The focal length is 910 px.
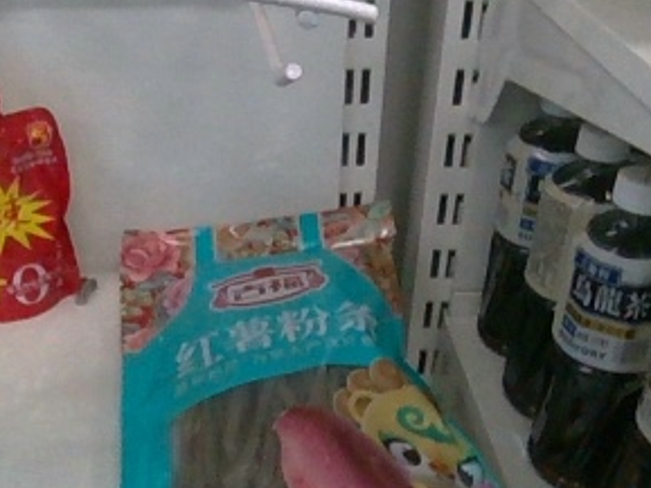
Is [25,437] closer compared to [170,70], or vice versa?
[25,437]

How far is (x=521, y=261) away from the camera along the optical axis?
0.650 meters

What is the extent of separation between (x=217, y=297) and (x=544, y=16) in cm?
26.8

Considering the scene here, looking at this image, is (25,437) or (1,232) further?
(1,232)

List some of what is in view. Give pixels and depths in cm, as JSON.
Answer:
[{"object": "teal bag", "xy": [336, 484], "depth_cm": 44.6}]

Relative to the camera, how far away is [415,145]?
70.5 cm

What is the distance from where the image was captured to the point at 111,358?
597 millimetres

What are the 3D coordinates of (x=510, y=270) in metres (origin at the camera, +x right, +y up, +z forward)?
(0.130, -0.019, 0.665)

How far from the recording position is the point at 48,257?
620 millimetres

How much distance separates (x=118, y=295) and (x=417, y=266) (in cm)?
24.0

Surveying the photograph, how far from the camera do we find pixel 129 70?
0.609 m

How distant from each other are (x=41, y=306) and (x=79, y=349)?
54 mm

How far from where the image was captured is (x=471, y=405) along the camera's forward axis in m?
0.679

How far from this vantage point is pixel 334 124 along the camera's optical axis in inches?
26.12

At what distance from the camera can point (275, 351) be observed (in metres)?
0.535

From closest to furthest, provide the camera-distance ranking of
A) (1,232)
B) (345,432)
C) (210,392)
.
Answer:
(345,432)
(210,392)
(1,232)

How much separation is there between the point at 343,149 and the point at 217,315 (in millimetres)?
173

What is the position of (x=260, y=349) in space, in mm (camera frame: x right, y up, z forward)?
(-40, -63, 539)
